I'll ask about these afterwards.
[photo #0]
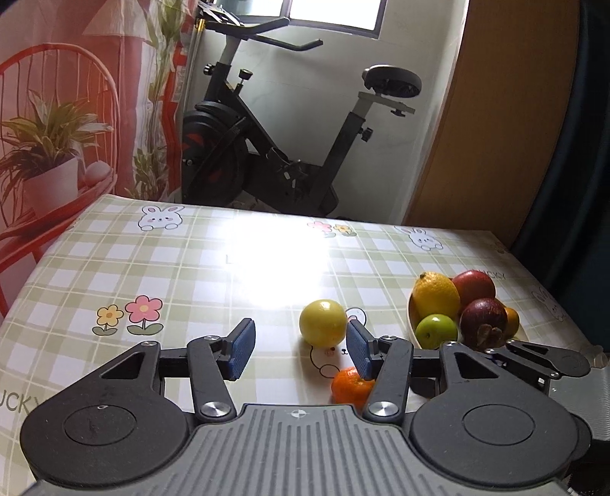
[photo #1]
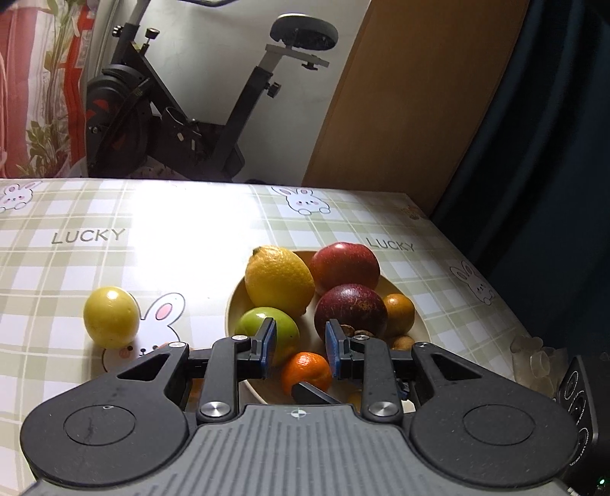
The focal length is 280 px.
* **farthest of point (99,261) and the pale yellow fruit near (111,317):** point (99,261)
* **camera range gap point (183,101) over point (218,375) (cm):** 99
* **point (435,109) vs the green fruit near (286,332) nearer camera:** green fruit near (286,332)
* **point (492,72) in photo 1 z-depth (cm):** 39
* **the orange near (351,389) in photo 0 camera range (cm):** 20
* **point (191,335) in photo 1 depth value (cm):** 22
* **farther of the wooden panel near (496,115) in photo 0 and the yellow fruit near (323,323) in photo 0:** wooden panel
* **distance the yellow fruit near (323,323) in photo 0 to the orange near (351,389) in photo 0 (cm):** 6
